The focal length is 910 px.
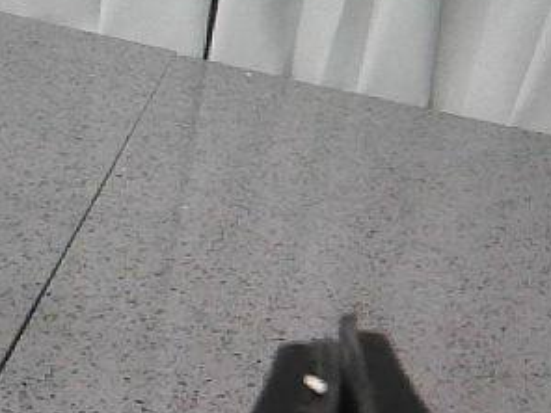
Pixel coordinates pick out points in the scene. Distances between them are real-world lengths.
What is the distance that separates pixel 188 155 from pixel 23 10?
241mm

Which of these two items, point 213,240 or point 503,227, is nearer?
point 213,240

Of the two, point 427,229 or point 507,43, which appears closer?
point 427,229

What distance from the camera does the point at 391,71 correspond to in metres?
0.740

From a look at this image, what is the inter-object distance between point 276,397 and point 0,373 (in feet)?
1.098

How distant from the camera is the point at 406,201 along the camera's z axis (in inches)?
23.92

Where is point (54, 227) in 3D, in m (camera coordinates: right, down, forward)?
(-0.120, 0.011, 0.507)

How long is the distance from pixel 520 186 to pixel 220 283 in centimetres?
27.2

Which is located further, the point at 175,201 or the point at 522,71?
the point at 522,71

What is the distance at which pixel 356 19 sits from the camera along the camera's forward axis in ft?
2.395

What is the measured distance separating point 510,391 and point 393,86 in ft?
1.134

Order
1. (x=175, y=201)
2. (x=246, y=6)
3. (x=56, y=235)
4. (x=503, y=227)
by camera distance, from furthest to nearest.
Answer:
(x=246, y=6) > (x=503, y=227) > (x=175, y=201) > (x=56, y=235)

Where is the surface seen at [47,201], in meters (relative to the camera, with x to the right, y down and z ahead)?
(-0.129, -0.003, 0.527)

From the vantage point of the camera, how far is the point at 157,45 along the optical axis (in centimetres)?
75.0

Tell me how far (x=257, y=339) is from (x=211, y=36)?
0.361 m

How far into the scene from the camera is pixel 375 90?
0.751 metres

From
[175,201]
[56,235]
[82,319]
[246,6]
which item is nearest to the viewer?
[82,319]

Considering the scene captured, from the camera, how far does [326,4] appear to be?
721 mm

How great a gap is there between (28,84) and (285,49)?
0.210m

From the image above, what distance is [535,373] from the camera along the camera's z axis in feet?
1.563

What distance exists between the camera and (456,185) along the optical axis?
64.3cm

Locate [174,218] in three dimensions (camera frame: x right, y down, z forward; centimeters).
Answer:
(-5.9, 0.7, 53.7)

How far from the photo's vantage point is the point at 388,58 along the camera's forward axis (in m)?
0.734
